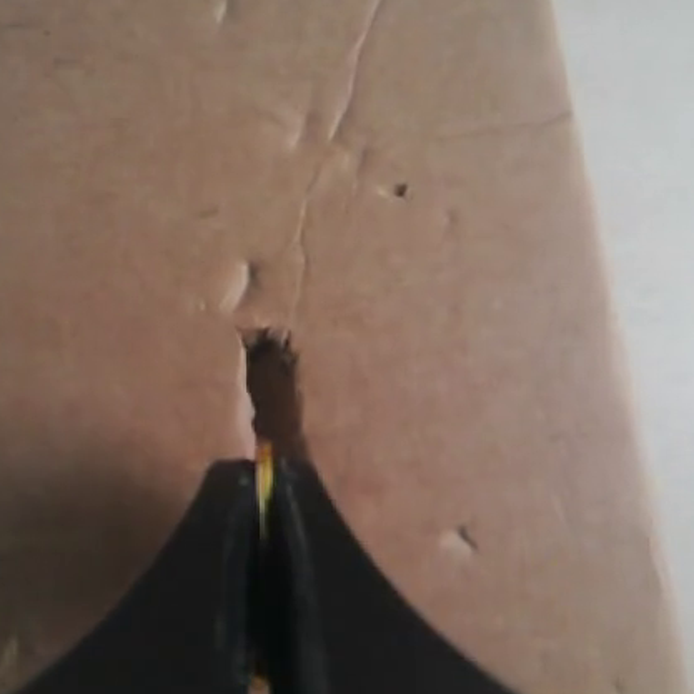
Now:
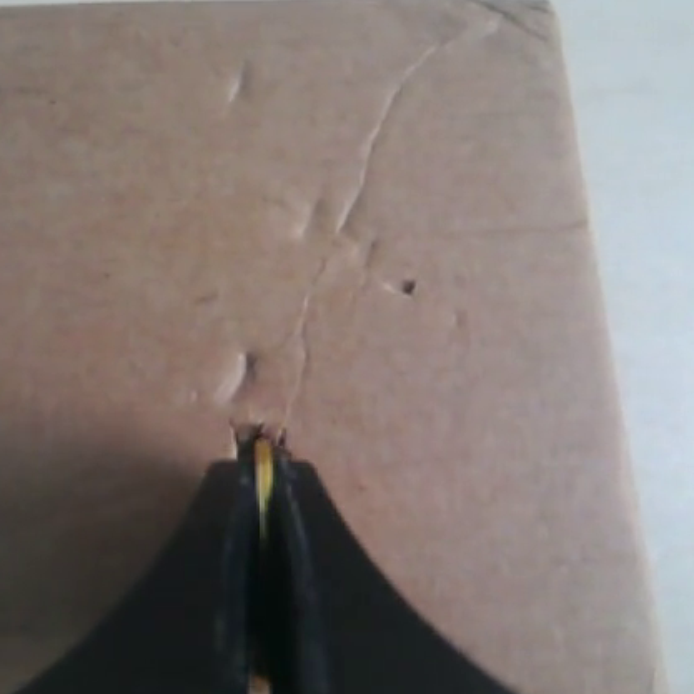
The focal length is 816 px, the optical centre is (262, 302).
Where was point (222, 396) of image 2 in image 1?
[228, 305]
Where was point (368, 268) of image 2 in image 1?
[361, 175]
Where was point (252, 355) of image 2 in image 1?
[254, 264]
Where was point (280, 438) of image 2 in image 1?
[285, 340]
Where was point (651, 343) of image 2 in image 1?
[654, 248]
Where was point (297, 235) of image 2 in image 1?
[290, 147]
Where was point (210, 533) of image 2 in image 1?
on the gripper
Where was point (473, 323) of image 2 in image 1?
[465, 221]
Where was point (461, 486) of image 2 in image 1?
[461, 375]
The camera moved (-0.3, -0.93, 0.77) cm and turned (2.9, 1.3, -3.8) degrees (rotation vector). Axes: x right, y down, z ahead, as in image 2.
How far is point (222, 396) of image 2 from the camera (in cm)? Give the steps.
Match in image 1: (228, 305)
Lens distortion: small
Without the rotation = (228, 305) rotated by (-2.9, -1.3, 3.8) degrees = (208, 343)
Disparity in y = 343 - 396 = -53 px
Pixels from centre = 343 - 302 = 41 px
Depth = (focal length · move down - pixels from centre · move ahead) / disparity = (816 · (-0.93) - 41 · 0.77) / (-53) = (-758.88 - 31.57) / (-53) = -790.45 / (-53) = 14.9 cm
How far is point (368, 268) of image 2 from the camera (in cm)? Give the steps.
Match in image 1: (361, 175)
Lens distortion: small
Without the rotation = (361, 175) rotated by (-2.9, -1.3, 3.8) degrees = (348, 223)
Disparity in y = 223 - 268 = -45 px
Pixels from centre = 223 - 302 = -79 px
Depth = (focal length · move down - pixels from centre · move ahead) / disparity = (816 · (-0.93) - (-79) · 0.77) / (-45) = (-758.88 - (-60.83)) / (-45) = -698.05 / (-45) = 15.5 cm
